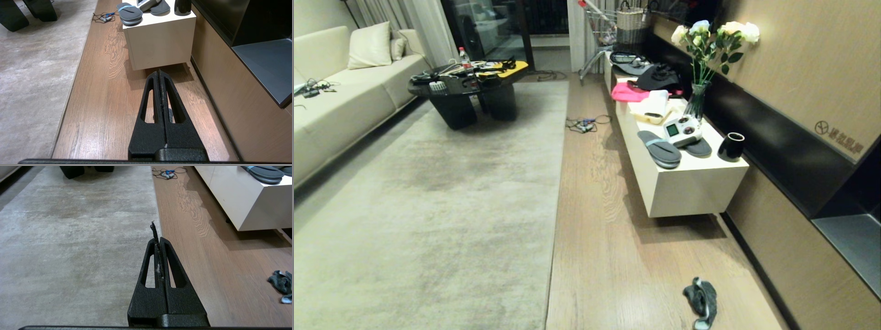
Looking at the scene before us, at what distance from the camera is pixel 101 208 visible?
4.246 feet

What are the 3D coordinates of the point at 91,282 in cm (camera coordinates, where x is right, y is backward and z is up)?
(-30.7, -83.6, -18.9)

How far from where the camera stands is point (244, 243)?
0.99m

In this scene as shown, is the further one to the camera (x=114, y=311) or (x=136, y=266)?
(x=136, y=266)

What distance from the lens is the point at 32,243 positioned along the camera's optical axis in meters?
1.05

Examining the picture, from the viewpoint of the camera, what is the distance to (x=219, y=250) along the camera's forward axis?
3.129ft

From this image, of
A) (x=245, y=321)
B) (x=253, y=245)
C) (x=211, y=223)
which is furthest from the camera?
(x=211, y=223)

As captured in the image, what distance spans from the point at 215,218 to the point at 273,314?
0.74 meters

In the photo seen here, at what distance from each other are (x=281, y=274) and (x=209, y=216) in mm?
613

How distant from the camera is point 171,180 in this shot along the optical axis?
1.61m

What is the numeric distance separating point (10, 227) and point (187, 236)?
1.39m

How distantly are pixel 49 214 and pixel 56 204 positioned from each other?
0.14 m

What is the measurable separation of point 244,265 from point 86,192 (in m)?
1.51

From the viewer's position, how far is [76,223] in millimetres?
1179

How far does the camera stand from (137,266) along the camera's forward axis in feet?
2.94

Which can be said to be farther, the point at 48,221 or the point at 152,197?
the point at 152,197

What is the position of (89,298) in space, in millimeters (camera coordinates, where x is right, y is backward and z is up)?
(-297, -777, -258)

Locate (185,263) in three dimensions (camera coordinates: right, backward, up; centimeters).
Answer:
(24.3, -90.4, -8.3)

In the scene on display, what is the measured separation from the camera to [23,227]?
1.16m

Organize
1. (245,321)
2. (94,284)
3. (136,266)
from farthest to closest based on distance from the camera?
1. (136,266)
2. (94,284)
3. (245,321)

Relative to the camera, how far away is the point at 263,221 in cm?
87.4

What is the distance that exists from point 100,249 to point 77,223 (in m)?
0.36

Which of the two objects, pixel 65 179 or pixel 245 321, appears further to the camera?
pixel 65 179
